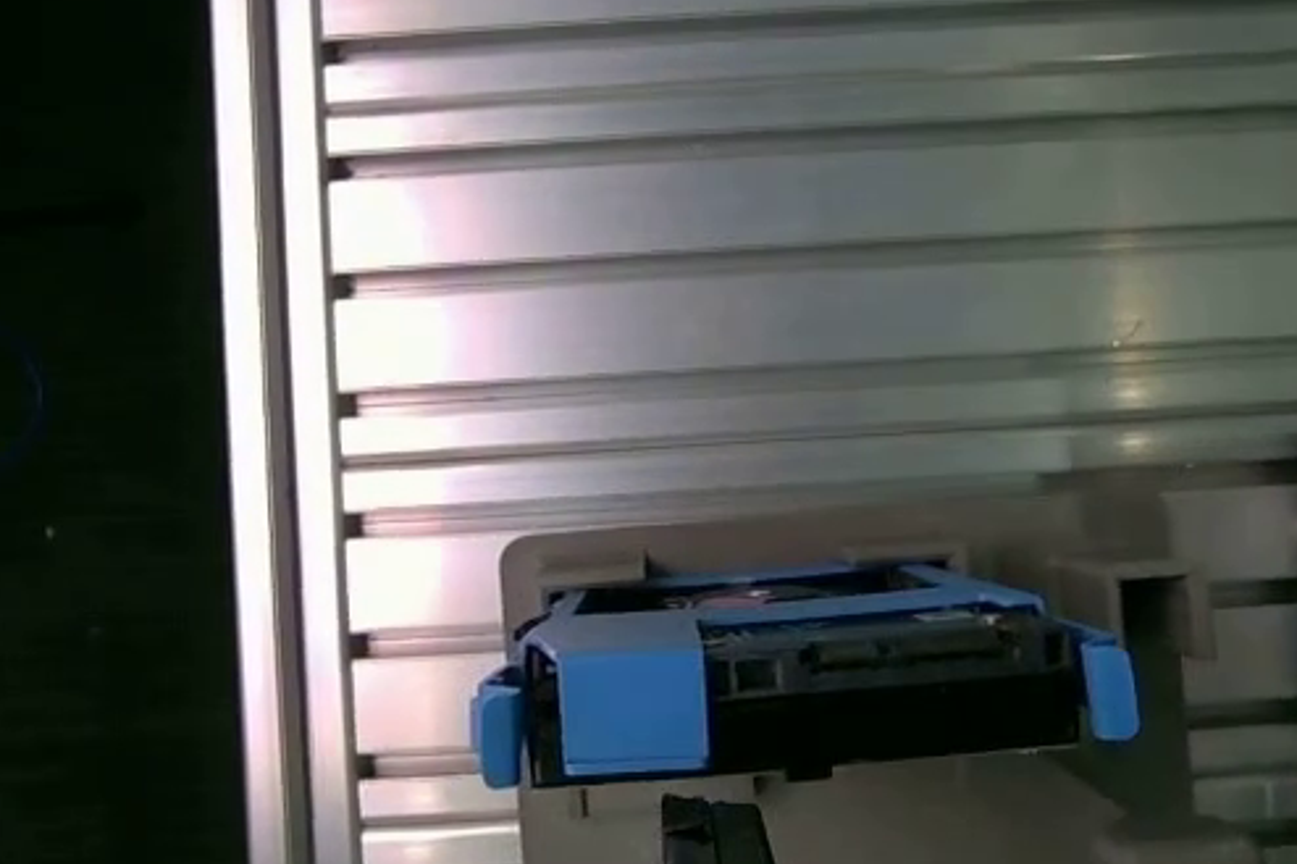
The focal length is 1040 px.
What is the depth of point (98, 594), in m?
1.17
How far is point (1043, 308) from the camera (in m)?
0.34
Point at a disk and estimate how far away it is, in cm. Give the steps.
Location: (796, 686)
Endpoints: (479, 683), (1127, 654)
Span in pixels = sqrt((1127 - 479)**2 + (683 - 654)**2) = 649 px
True span ~ 11.5 cm
Depth = focal length * true span / span in pixels = 1040 * 11.5 / 649 = 18.4 cm
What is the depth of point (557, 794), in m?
0.33
